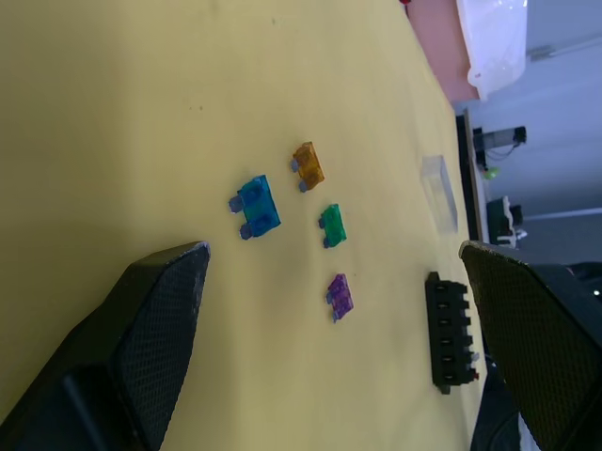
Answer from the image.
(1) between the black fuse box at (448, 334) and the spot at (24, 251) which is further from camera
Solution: the black fuse box at (448, 334)
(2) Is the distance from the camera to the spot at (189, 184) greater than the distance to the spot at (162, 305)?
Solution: yep
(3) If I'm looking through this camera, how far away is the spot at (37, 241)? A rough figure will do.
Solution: 0.07 m
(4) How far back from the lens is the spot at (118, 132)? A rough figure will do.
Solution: 0.09 m
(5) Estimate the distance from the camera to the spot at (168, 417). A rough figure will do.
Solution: 0.07 m
